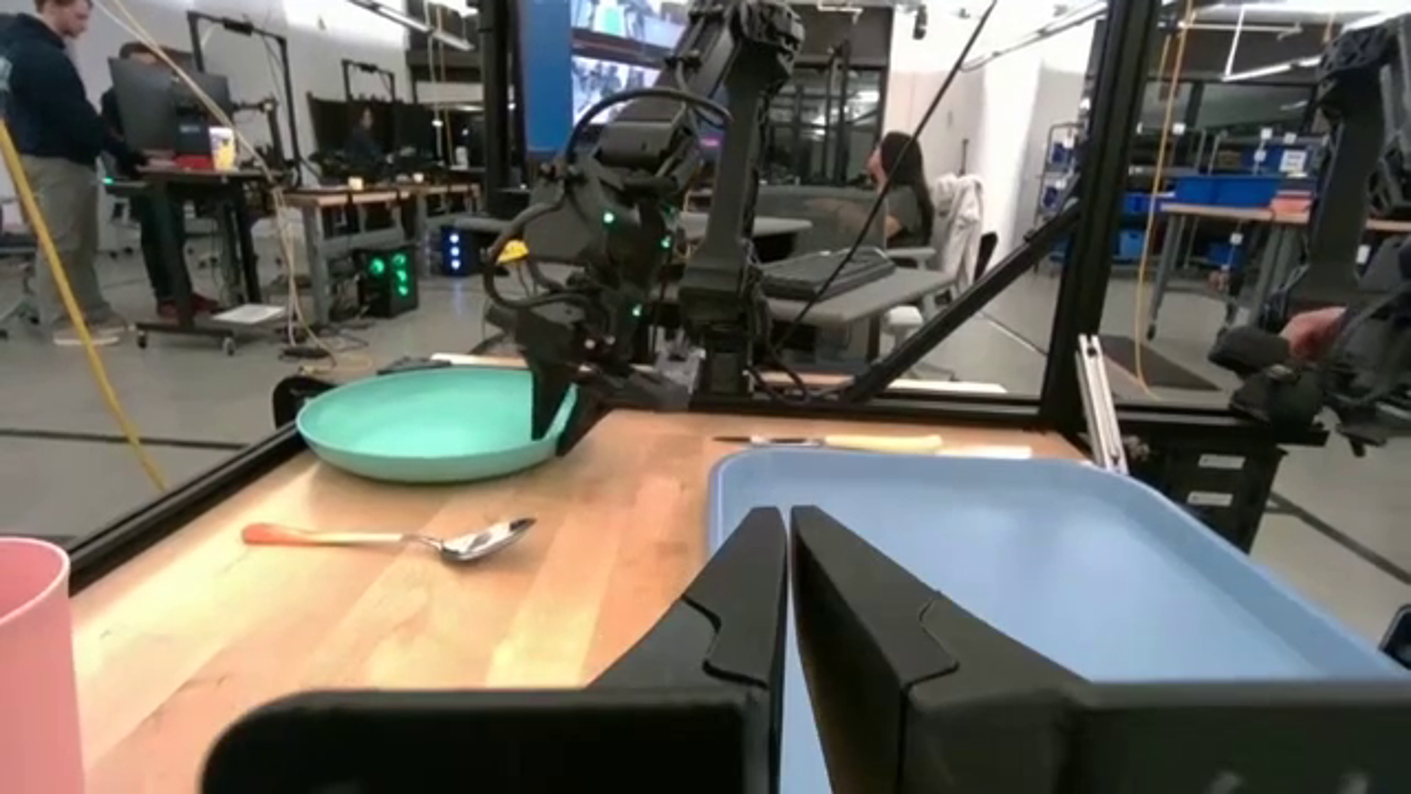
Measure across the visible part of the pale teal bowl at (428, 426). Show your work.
Real size ≈ 22.7 cm
Opposite edges: (298, 424), (563, 424)
Apparent size = 563 - 298 = 265 px
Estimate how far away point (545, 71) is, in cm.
119.5
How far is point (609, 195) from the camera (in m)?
0.517
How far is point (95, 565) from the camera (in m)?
0.445
